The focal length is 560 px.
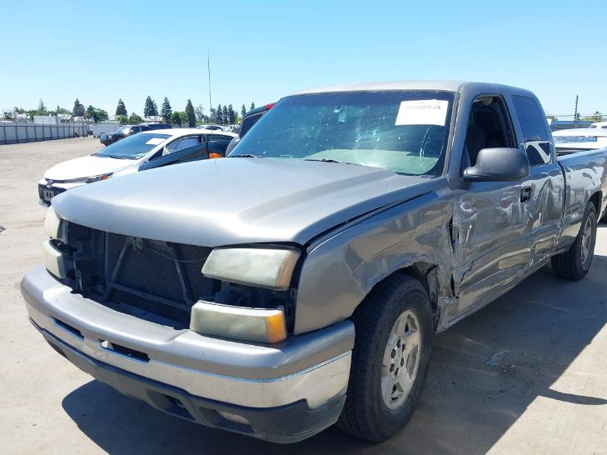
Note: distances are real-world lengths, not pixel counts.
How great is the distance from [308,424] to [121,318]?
0.98m

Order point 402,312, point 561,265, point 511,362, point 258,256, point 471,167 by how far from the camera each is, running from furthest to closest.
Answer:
point 561,265 → point 511,362 → point 471,167 → point 402,312 → point 258,256

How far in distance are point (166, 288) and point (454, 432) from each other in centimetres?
174

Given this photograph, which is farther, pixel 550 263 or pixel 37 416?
pixel 550 263

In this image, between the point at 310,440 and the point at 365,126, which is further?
the point at 365,126

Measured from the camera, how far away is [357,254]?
2468 millimetres

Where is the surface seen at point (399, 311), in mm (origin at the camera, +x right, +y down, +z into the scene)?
(470, 410, 2746)

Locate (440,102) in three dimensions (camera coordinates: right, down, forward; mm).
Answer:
(868, -791, 3562)

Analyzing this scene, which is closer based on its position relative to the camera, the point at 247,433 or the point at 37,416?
the point at 247,433

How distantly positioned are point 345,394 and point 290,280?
0.65 metres

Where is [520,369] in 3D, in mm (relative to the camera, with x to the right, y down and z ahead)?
(1504, 982, 3850)

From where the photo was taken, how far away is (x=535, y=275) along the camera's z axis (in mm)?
6222

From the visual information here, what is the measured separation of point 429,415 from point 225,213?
5.78 feet

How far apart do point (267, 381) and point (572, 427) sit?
199 cm

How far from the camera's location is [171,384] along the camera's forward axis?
2318 millimetres

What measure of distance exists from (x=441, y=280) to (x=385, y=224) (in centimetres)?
79

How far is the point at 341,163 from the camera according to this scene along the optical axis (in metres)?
3.42

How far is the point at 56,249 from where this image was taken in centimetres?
314

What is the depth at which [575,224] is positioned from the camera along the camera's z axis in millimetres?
5381

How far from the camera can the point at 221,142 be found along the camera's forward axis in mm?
5328

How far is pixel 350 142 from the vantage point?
11.8ft

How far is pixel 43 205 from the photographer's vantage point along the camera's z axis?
959cm

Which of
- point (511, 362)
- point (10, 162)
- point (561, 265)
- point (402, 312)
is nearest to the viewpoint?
point (402, 312)
